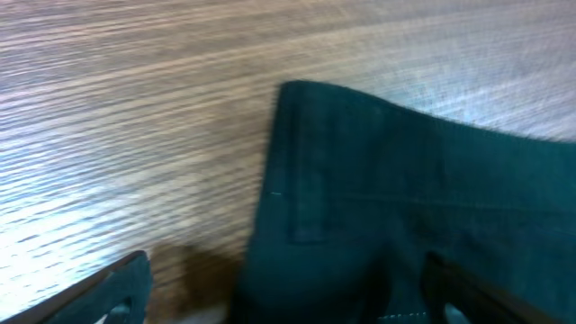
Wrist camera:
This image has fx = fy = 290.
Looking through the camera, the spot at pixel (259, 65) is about 124 mm away.
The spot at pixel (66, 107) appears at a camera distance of 104 mm.
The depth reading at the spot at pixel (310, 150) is 124 mm.
